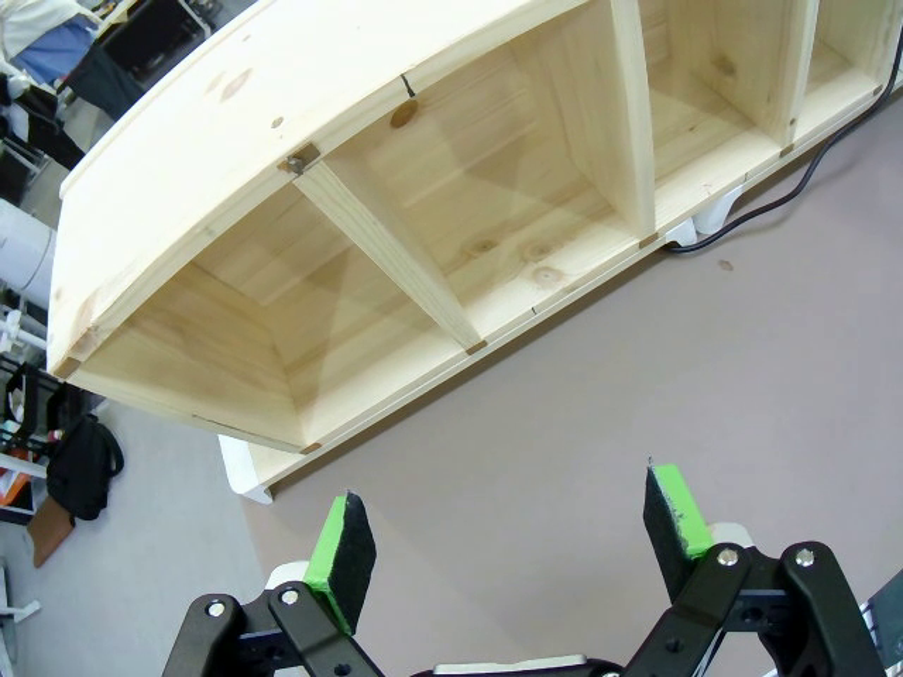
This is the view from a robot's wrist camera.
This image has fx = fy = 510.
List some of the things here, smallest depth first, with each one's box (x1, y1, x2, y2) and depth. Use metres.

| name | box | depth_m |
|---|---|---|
| wooden shelf | [48, 0, 903, 484] | 0.261 |
| white bucket | [0, 199, 55, 309] | 1.319 |
| black backpack | [47, 415, 124, 520] | 1.894 |
| brown cardboard piece | [27, 496, 75, 568] | 2.079 |

